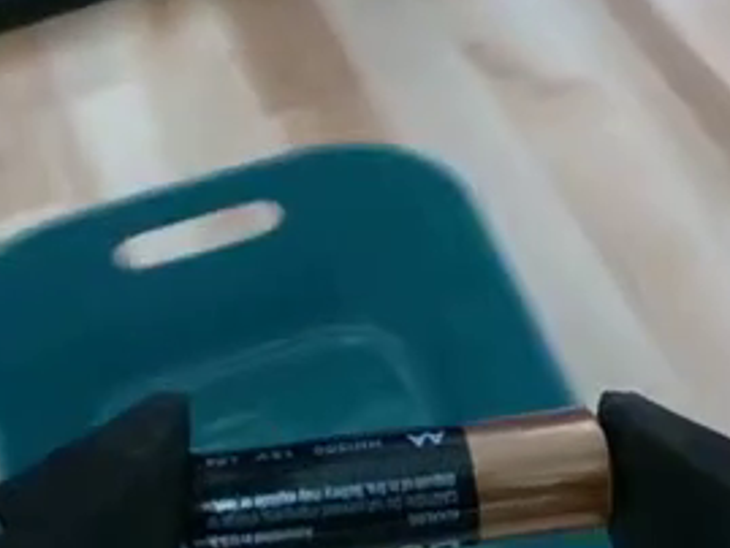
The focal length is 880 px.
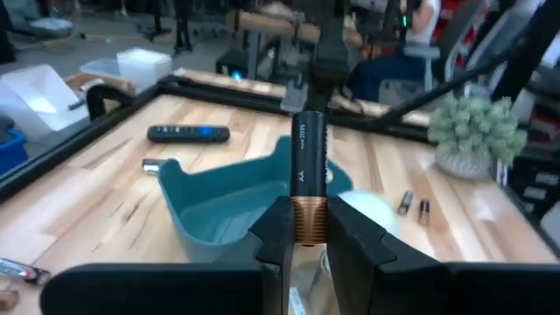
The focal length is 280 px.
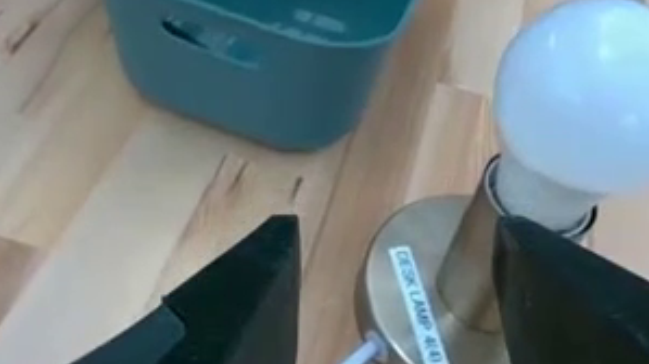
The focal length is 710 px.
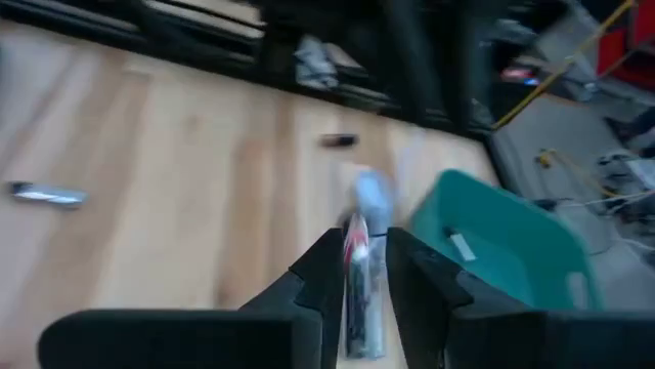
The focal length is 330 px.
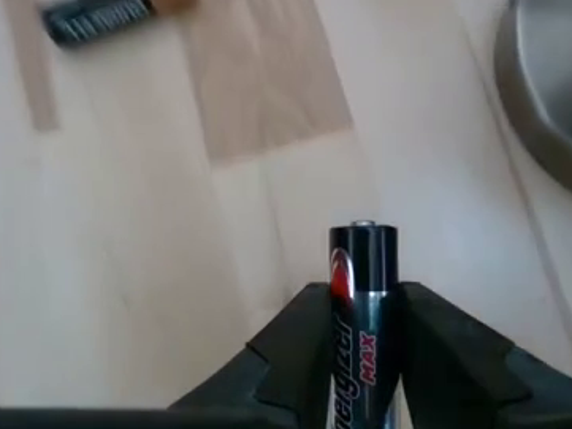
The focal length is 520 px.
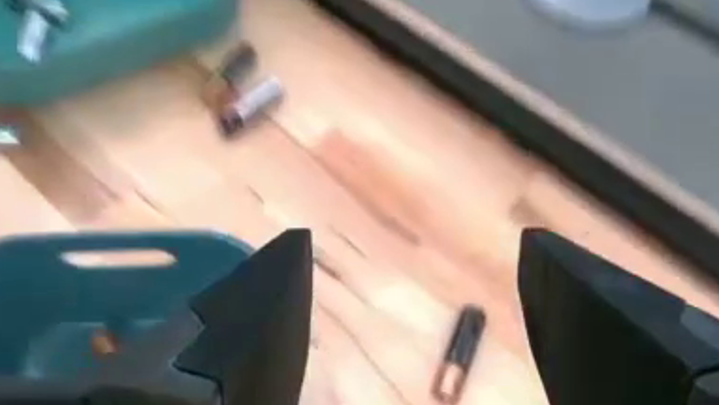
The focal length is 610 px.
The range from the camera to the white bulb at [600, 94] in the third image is 18 cm.
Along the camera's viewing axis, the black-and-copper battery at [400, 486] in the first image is 10 cm out.
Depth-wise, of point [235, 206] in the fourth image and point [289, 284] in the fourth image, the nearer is point [289, 284] in the fourth image.
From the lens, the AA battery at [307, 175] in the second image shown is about 10 cm away.
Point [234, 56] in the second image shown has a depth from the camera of 218 cm.
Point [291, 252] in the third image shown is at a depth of 10 cm.
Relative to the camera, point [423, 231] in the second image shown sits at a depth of 40 cm.
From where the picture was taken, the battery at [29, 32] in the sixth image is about 40 cm away.
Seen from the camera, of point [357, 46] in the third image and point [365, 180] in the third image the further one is point [365, 180] in the third image.
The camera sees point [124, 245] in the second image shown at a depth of 32 cm.
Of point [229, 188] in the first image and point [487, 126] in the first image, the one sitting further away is point [487, 126] in the first image.
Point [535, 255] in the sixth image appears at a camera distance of 10 cm.
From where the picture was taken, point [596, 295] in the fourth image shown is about 35 cm away.
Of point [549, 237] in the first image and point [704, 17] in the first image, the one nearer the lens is point [549, 237] in the first image.
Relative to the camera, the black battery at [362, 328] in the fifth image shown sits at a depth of 10 cm.
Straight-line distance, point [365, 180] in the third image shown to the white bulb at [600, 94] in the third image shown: 16 cm.
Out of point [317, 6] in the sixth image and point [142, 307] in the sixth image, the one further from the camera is point [317, 6] in the sixth image.
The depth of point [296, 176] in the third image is 33 cm.
